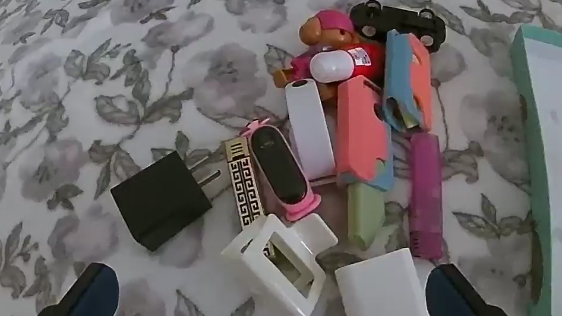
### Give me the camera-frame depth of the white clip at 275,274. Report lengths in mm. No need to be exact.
172 mm

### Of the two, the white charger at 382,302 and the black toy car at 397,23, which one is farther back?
the black toy car

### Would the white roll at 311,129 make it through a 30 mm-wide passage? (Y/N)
Y

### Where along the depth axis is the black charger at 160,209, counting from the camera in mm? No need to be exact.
211 mm

